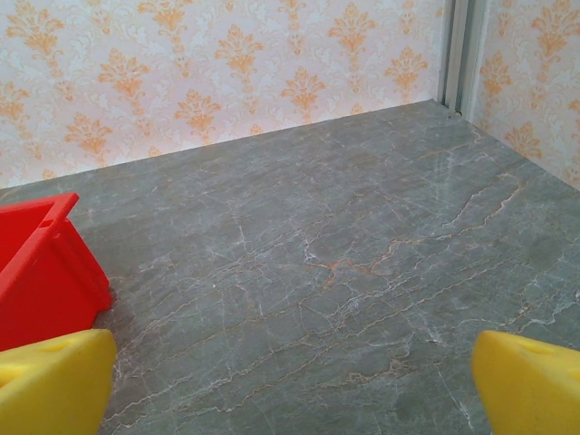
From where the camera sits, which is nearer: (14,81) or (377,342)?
(377,342)

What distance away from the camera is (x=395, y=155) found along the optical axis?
1.210 ft

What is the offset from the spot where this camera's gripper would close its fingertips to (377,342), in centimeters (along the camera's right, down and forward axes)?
(4.7, 3.8, 10.8)

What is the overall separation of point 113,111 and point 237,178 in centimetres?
20.1

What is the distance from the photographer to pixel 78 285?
0.229 m

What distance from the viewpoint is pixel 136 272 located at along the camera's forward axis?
0.917 feet

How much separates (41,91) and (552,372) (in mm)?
525

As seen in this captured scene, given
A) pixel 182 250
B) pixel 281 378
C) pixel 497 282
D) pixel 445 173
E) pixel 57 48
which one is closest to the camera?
pixel 281 378

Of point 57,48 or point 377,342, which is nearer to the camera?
point 377,342

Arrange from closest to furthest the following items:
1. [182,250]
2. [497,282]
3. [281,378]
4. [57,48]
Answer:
[281,378]
[497,282]
[182,250]
[57,48]

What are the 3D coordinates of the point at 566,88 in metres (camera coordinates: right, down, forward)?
(0.263, -0.122, 0.338)

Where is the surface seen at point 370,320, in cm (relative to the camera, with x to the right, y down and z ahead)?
(4.6, 6.4, 21.3)

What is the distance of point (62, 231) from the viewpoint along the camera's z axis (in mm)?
219

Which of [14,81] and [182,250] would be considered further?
[14,81]

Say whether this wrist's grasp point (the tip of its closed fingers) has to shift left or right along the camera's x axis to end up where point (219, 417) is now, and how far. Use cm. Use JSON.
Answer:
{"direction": "left", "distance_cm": 3.8}

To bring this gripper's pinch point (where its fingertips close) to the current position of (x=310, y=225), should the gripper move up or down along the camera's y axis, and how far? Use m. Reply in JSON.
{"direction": "up", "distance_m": 0.026}

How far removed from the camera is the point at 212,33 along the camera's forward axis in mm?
416

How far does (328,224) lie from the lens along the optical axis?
292 millimetres

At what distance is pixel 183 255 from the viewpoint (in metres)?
0.288

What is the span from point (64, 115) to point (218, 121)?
0.188m

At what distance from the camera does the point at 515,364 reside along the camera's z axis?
0.253ft

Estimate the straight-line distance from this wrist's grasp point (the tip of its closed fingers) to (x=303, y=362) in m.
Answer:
0.115

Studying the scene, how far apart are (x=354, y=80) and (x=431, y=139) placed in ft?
0.486

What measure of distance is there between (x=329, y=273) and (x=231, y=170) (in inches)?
7.60

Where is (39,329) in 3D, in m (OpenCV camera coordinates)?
(-0.141, 0.064, 0.195)

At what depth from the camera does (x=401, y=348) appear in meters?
0.196

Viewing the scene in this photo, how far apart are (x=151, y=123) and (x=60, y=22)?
13.8 centimetres
